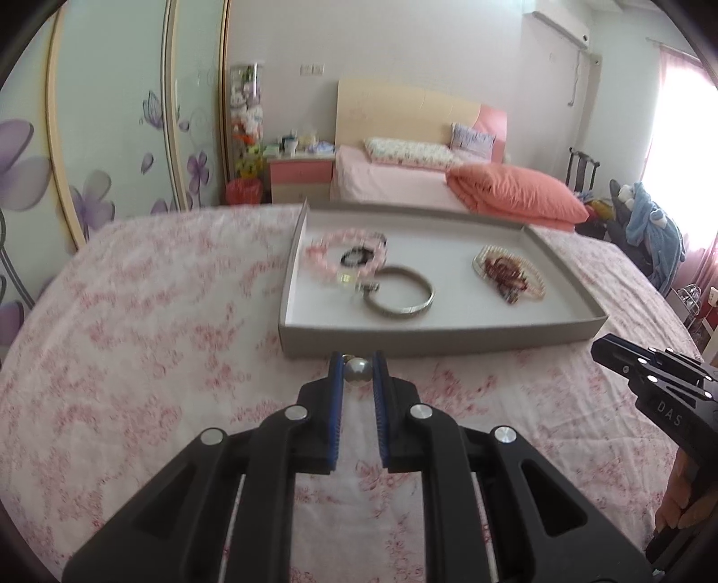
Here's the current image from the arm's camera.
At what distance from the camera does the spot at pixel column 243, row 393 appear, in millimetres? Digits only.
166

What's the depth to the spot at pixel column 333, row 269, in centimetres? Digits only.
26.2

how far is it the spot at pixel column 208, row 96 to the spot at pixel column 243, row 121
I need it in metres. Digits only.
0.345

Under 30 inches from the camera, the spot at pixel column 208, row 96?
No

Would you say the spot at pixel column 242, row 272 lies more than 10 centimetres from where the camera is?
Yes

